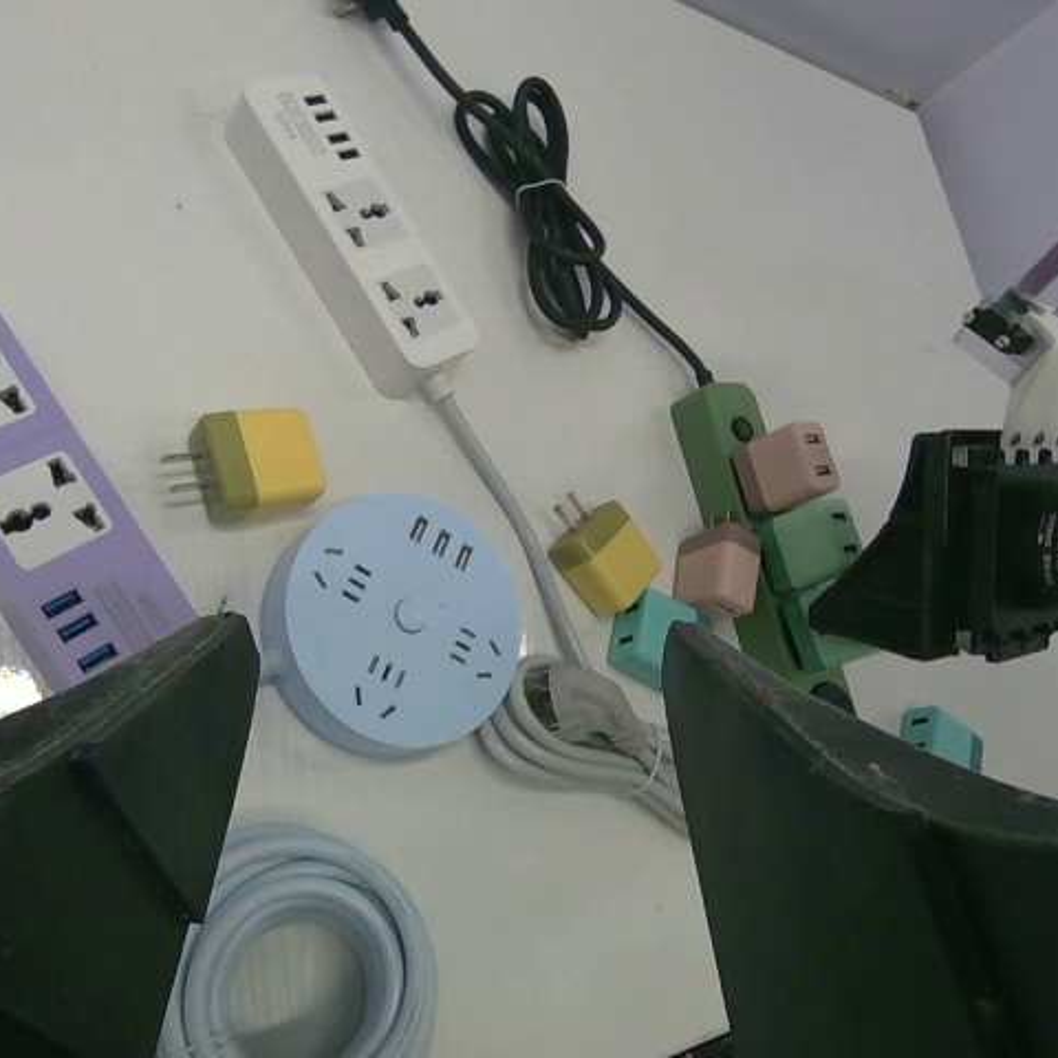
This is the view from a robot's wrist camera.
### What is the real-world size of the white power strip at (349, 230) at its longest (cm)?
Around 15.6 centimeters.

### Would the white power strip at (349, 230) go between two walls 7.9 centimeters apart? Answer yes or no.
Yes.

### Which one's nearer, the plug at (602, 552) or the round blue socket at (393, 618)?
The round blue socket.

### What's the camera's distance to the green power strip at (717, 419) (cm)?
Around 49.8 centimeters.

